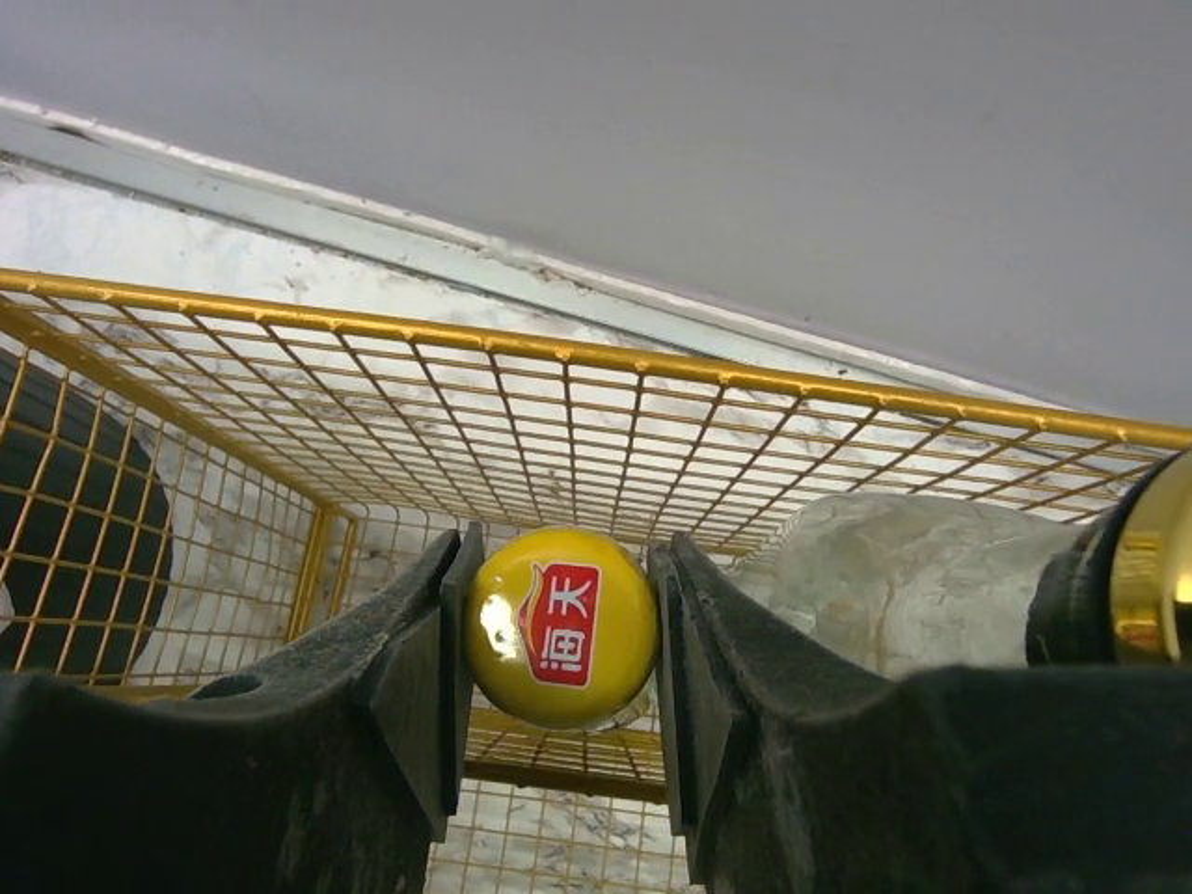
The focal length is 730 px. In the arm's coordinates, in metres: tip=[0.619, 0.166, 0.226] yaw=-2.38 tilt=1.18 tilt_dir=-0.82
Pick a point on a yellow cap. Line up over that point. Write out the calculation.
Yellow cap: pixel (561, 615)
Where the gripper would land: (573, 548)
Offset right in the picture ≈ 0.000 m
Offset up in the picture ≈ -0.016 m
Picture right, in the arm's axes = (cos(yaw), sin(yaw)) = (cos(-2.38), sin(-2.38)) = (-0.724, -0.690)
Picture up, in the arm's axes = (-sin(yaw), cos(yaw)) = (0.690, -0.724)
Move = offset right · picture right + offset up · picture up = 0.000 · (-0.724, -0.690) + (-0.016) · (0.690, -0.724) = (-0.011, 0.012) m
Target = tip + move = (0.619, 0.166) + (-0.011, 0.012) = (0.608, 0.178) m
Distance to move = √((-0.011)² + 0.012²) = 0.016 m
Lined up before moving (within 0.02 m)? 0.016 < 0.02, so yes
